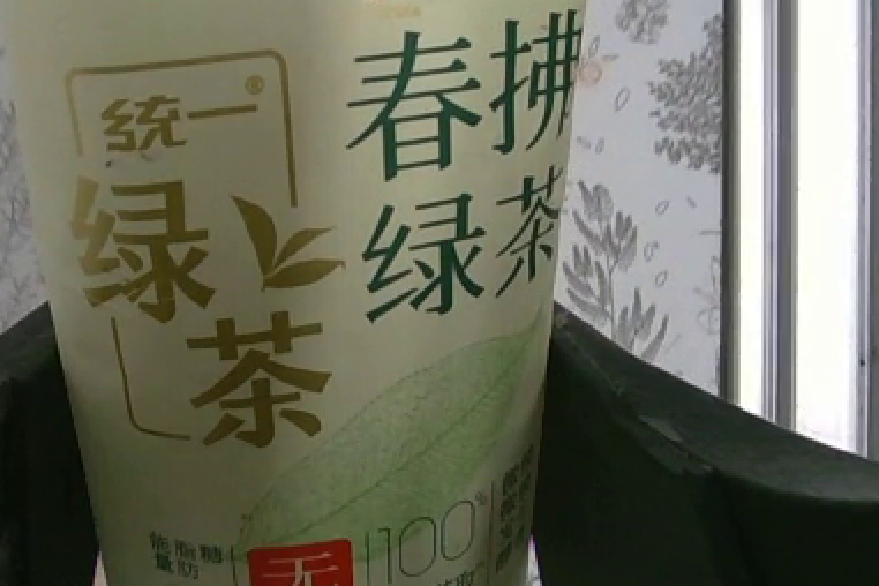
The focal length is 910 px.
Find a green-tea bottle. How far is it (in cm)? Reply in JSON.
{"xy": [314, 204], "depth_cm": 8.6}
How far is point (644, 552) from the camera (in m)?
0.08
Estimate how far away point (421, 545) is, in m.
0.10
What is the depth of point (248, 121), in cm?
8.2
